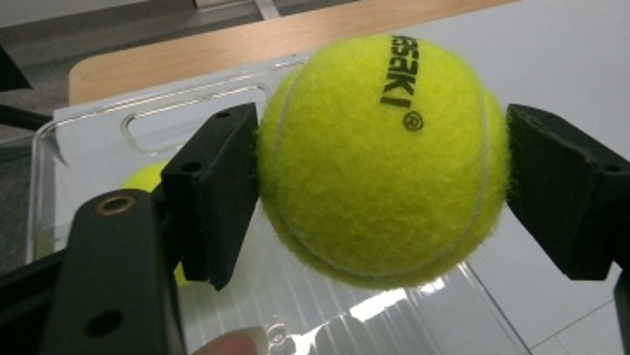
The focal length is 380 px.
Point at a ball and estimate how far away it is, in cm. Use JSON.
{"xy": [383, 158], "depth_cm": 8.6}
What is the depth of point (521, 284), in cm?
22.6
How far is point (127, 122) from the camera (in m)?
0.212
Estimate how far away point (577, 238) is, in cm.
8.1
